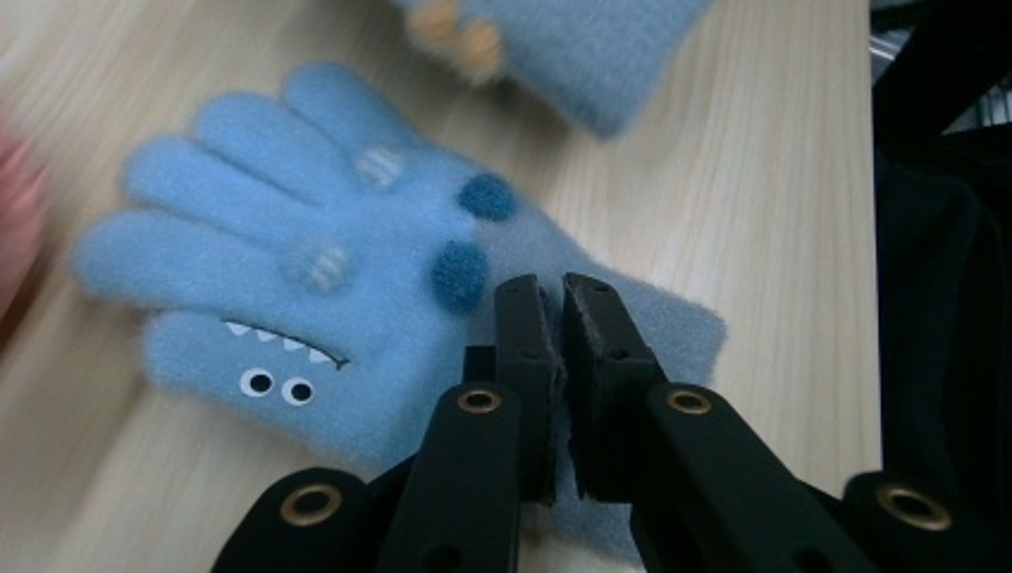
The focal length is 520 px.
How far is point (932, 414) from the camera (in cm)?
20.1
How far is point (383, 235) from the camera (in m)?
0.097
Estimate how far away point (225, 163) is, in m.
0.098
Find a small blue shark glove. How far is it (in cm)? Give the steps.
Position in the image: (318, 244)
Endpoints: (304, 441), (484, 171)
Span in the image = √((484 − 304)² + (441 − 171)²) = 324 px
Real span ≈ 5.9 cm
Distance from the camera = focal length × real span ÷ span in the image = 520 × 5.9 ÷ 324 = 9.5 cm
